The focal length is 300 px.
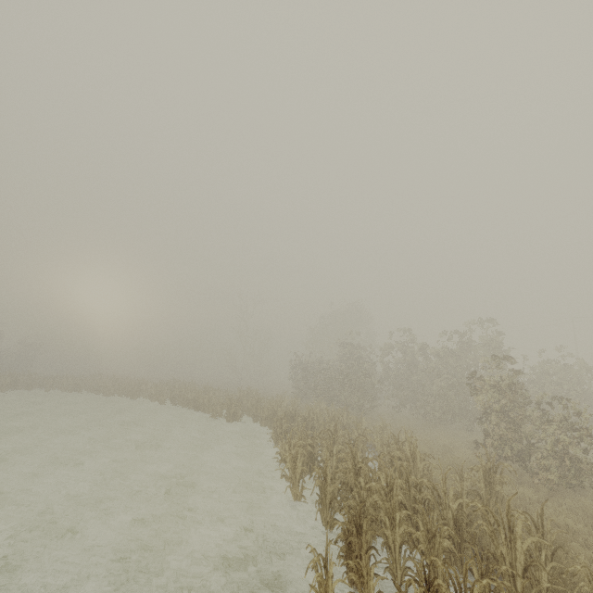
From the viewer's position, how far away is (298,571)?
625 cm

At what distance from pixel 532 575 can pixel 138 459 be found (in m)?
13.9

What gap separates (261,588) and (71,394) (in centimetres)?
3284

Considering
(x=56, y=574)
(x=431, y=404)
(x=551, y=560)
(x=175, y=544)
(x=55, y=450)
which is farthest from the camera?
(x=431, y=404)

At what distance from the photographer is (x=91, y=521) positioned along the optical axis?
26.4 feet

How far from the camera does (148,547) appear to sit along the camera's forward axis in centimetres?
710

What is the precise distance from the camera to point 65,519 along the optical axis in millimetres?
8062

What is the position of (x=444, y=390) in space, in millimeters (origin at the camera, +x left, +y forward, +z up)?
(-9509, 19078, -6051)

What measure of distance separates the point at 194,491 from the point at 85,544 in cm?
360

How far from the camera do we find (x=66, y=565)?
249 inches

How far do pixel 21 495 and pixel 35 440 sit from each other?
24.2ft

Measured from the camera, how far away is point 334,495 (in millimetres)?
8266

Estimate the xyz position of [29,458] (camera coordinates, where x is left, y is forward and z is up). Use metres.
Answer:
(11.24, 12.47, -6.80)

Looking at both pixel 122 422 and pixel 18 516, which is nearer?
pixel 18 516

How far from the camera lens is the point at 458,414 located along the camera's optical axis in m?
18.6

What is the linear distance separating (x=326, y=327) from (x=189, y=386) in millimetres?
23228

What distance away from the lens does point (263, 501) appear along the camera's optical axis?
31.3 feet

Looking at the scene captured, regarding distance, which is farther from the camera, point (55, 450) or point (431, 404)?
point (431, 404)

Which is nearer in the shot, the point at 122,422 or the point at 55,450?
the point at 55,450

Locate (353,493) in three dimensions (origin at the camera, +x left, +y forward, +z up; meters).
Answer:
(-1.33, 6.92, -4.60)

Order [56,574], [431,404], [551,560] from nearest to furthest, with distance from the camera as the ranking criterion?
[551,560] → [56,574] → [431,404]
